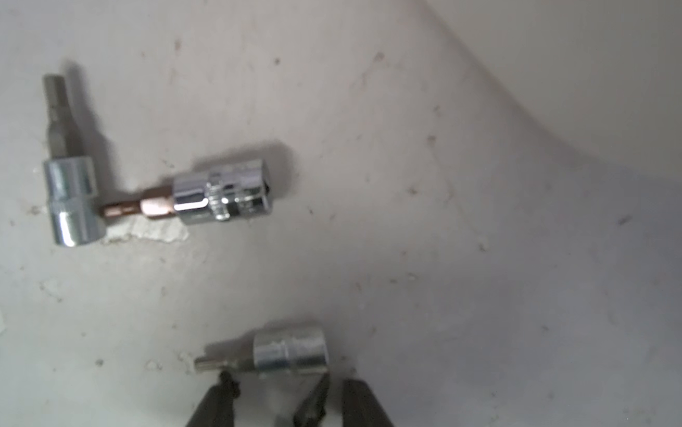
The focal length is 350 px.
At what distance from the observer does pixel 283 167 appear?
3.19 inches

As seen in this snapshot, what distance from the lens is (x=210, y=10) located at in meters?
0.070

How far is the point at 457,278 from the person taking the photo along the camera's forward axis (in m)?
0.095

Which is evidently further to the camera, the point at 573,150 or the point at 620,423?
the point at 620,423

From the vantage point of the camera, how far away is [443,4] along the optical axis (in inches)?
2.96

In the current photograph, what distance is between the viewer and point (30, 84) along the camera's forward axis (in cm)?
6.7

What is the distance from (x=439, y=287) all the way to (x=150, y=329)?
0.249 feet

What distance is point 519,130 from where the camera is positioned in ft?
0.285

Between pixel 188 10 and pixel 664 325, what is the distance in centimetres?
13.9

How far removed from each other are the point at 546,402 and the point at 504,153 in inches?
2.67

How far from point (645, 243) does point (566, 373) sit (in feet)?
0.121

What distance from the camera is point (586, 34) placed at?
0.263 ft

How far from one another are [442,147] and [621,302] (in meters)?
0.062

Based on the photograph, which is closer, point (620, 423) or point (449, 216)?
point (449, 216)

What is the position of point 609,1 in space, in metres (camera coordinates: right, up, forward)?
(0.053, 0.040, 0.079)

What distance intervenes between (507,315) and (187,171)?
88mm

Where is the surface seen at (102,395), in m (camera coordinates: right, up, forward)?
(-0.067, -0.047, 0.090)

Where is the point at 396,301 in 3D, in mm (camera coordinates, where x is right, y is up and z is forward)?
(14, -21, 94)

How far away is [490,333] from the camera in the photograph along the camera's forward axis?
101mm

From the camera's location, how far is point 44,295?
0.080 metres

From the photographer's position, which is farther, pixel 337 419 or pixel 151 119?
pixel 337 419
